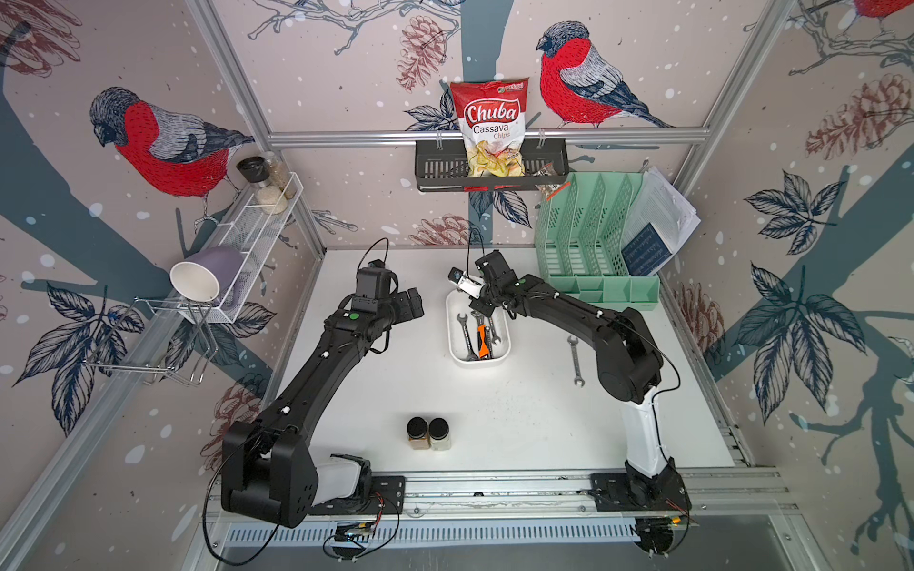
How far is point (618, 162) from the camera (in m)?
1.065
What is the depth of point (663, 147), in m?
1.014
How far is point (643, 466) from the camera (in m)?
0.635
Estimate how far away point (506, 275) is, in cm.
76.3
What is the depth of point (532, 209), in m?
1.194
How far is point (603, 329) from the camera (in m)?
0.554
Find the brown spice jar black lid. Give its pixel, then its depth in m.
(417, 427), 0.750 m
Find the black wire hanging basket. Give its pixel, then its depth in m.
(441, 165), 0.964 m
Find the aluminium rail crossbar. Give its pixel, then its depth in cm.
(644, 137), 95.4 cm
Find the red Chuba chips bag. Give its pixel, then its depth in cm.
(494, 140), 85.8 cm
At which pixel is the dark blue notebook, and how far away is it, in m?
(647, 250), 1.041 m
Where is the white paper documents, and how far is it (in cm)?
(658, 201), 100.3 cm
